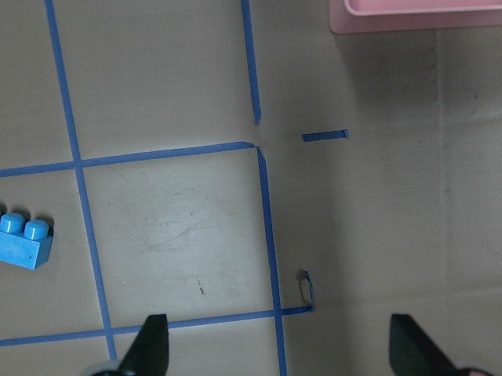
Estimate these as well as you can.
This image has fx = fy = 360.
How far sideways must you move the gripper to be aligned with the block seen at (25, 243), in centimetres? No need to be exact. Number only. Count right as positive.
-30

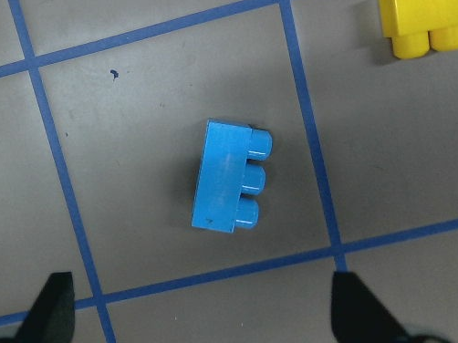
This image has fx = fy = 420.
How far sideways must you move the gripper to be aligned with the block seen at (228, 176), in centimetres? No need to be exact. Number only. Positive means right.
+3

